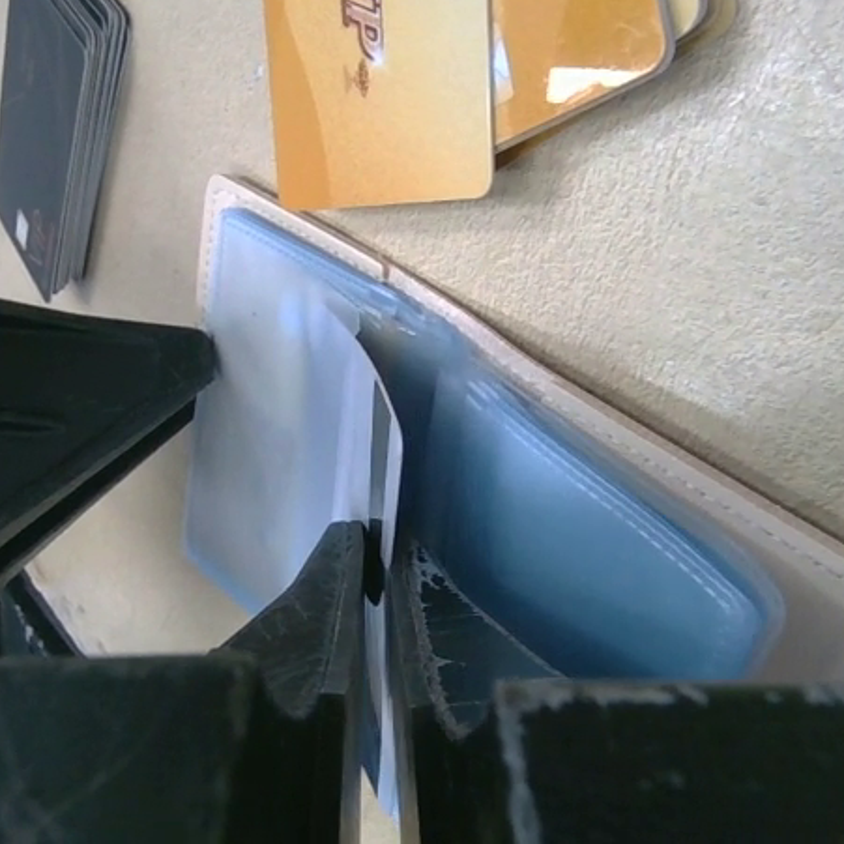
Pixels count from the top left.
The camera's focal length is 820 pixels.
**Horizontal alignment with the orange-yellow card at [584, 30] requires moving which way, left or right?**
right

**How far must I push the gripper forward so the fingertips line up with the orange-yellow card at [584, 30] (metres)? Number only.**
0.022

